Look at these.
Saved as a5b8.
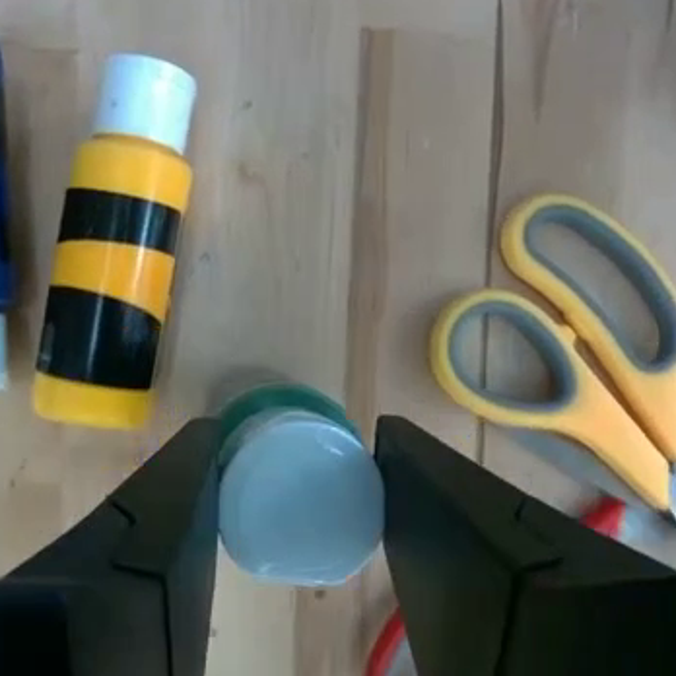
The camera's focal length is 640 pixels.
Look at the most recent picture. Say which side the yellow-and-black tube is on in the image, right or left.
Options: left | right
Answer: left
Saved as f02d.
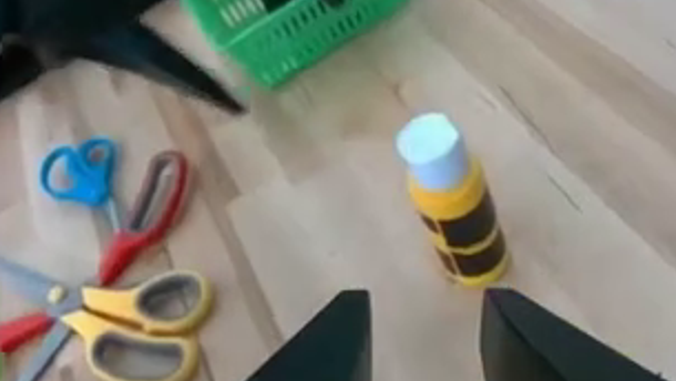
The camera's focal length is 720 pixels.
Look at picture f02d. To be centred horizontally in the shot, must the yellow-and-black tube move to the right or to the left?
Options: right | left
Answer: left
